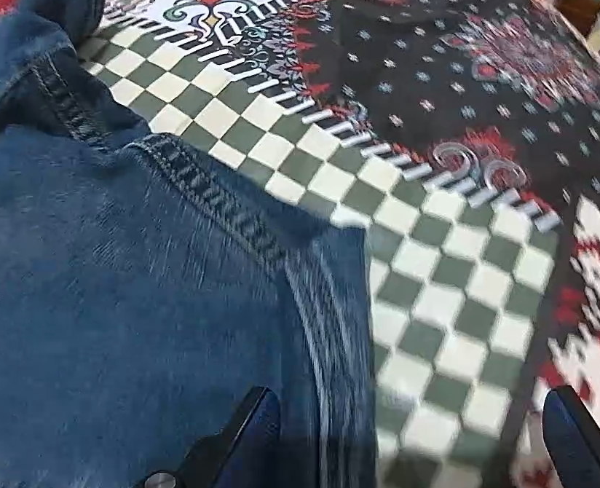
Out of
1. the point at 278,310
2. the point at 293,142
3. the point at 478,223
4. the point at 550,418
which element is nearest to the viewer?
the point at 550,418

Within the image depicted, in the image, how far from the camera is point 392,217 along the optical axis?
0.566 feet

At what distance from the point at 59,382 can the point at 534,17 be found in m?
0.359

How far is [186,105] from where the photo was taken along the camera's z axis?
0.625 ft

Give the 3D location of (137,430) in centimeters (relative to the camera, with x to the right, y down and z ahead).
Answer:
(-4.6, 4.8, 10.8)

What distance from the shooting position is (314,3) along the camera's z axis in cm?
23.6

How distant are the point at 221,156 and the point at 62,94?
74mm

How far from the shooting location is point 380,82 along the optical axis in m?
0.213

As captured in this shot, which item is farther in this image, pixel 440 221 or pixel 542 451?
pixel 440 221

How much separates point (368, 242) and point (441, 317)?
3.9 cm

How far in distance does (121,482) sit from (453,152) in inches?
7.10

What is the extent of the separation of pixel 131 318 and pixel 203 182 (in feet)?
0.174

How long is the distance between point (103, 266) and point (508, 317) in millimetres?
137

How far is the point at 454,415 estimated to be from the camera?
0.127 meters

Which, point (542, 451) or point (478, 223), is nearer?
point (542, 451)

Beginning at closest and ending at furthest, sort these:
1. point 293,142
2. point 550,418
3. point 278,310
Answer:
point 550,418 → point 278,310 → point 293,142

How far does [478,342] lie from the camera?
0.140m

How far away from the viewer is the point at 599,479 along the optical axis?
0.063 m

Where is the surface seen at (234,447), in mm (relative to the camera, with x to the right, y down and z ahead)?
(-16, 43, 89)

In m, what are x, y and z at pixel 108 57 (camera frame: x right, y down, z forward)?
(-0.100, -0.091, 0.195)

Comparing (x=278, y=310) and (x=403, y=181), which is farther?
(x=403, y=181)

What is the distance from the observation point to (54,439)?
102 millimetres

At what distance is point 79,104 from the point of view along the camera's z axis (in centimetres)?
15.6
